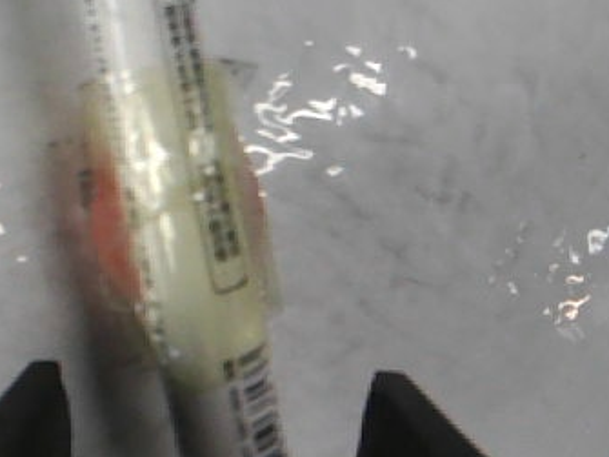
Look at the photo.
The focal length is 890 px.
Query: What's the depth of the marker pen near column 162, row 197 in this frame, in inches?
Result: 4.3 inches.
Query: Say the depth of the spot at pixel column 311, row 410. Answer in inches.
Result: 6.5 inches.
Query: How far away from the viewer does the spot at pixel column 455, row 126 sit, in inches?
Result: 7.7 inches.
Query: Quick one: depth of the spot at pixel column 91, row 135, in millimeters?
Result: 135 millimeters.
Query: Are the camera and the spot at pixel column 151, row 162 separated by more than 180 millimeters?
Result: No.
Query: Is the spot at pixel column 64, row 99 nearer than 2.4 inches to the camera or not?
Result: No.
